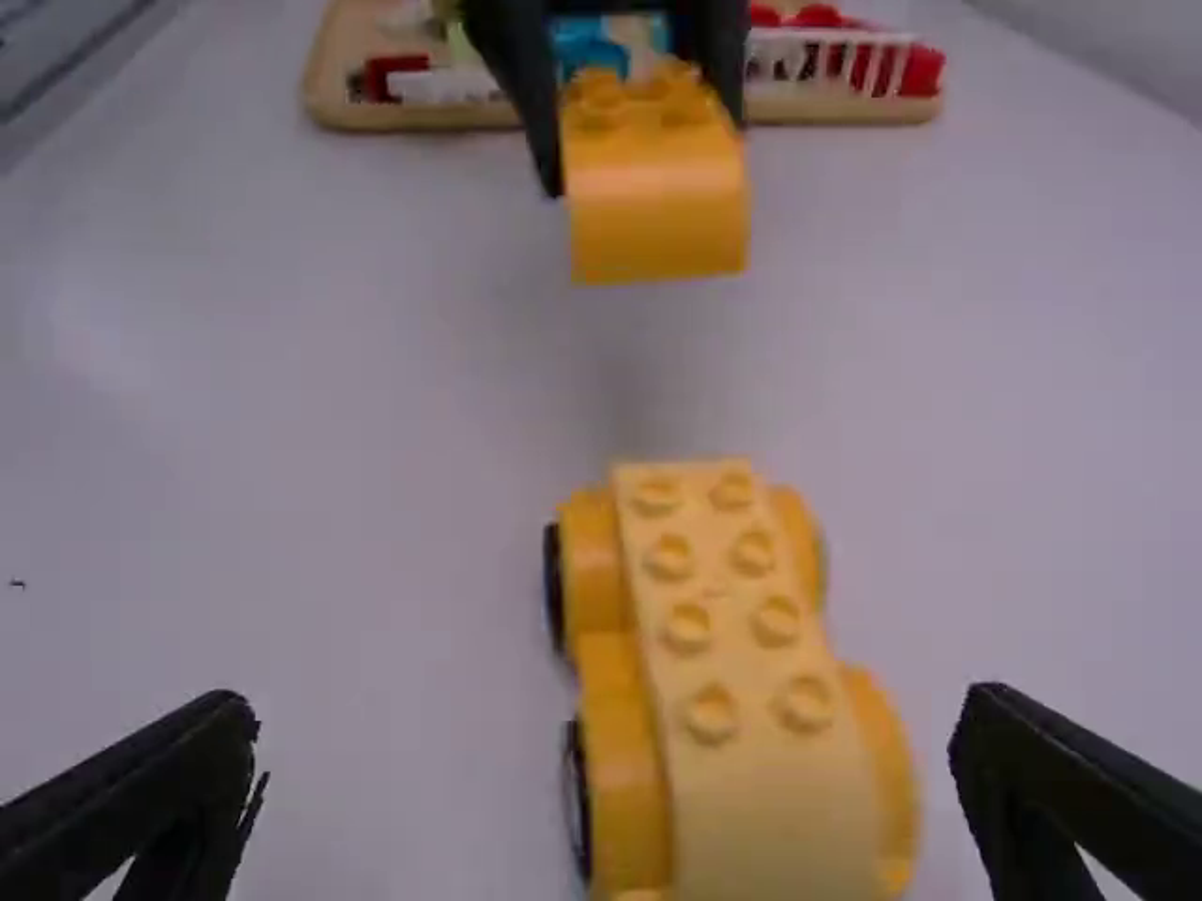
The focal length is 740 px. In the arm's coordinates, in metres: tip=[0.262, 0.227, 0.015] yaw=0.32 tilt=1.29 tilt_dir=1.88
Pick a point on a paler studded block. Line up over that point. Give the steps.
Paler studded block: pixel (774, 813)
Spot straight below the gripper: (601, 826)
Error right in the picture ≈ 0.026 m
Error up in the picture ≈ 0.000 m
Picture right, in the arm's axes = (cos(yaw), sin(yaw)) = (cos(0.32), sin(0.32)) = (0.949, 0.315)
Picture up, in the arm's axes = (-sin(yaw), cos(yaw)) = (-0.315, 0.949)
Move = error right × picture right + error up × picture up = 0.026 × (0.949, 0.315) + 0.000 × (-0.315, 0.949) = (0.025, 0.008) m
New position = tip + move = (0.262, 0.227) + (0.025, 0.008) = (0.287, 0.235) m
Length of the move = √(0.025² + 0.008²) = 0.026 m
Already lined up (within 0.02 m)? 0.026 ≥ 0.02, so no
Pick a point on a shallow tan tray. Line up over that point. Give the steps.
Shallow tan tray: pixel (423, 117)
Spot straight below the gripper: (601, 826)
Error right in the picture ≈ -0.094 m
Error up in the picture ≈ 0.355 m
Picture right, in the arm's axes = (cos(yaw), sin(yaw)) = (cos(0.32), sin(0.32)) = (0.949, 0.315)
Picture up, in the arm's axes = (-sin(yaw), cos(yaw)) = (-0.315, 0.949)
Move = error right × picture right + error up × picture up = -0.094 × (0.949, 0.315) + 0.355 × (-0.315, 0.949) = (-0.201, 0.307) m
New position = tip + move = (0.262, 0.227) + (-0.201, 0.307) = (0.061, 0.534) m
Length of the move = √((-0.201)² + 0.307²) = 0.367 m
Already lined up (within 0.02 m)? 0.367 ≥ 0.02, so no
